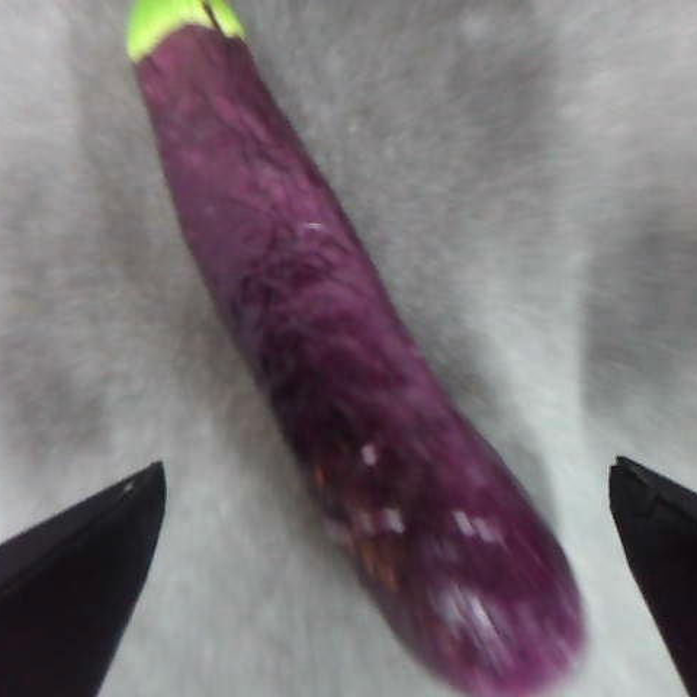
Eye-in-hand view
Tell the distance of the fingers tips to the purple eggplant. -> About 0.027m.
